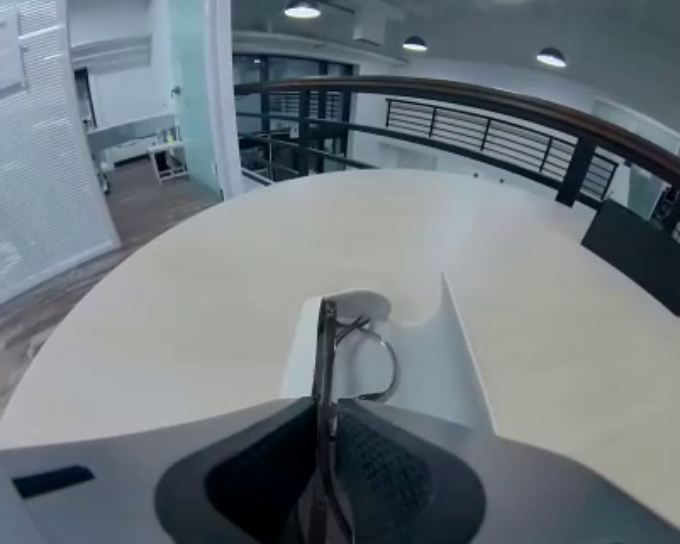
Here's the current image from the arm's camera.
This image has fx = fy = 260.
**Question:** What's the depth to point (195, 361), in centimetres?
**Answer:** 14.6 cm

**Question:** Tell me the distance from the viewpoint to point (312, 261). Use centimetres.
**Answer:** 24.0 cm

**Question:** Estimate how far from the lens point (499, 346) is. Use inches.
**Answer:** 6.8 in

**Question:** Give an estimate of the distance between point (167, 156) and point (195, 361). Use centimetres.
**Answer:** 364.8 cm

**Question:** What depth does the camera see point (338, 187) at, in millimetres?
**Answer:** 405 mm

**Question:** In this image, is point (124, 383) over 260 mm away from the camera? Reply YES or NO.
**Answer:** NO

